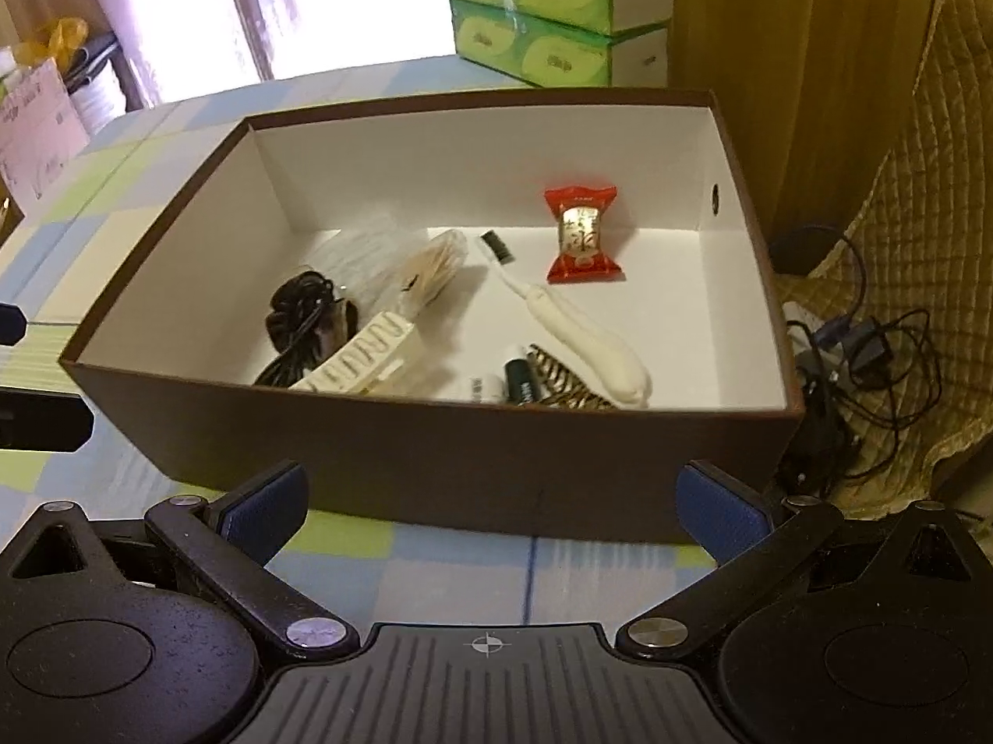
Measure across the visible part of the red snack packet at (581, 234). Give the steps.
Physical size: about 6.4 cm
Opposite edges: (578, 186), (585, 280)
Size in the image = sqrt((585 - 578)^2 + (280 - 186)^2) = 94 px
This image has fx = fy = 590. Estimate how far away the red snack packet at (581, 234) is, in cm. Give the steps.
Depth = focal length * physical size / size in the image = 590 * 6.4 / 94 = 40.2 cm
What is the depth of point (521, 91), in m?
0.348
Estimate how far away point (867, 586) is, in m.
0.057
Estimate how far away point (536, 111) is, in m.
0.356
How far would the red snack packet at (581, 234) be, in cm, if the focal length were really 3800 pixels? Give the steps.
Depth = focal length * physical size / size in the image = 3800 * 6.4 / 94 = 258.7 cm
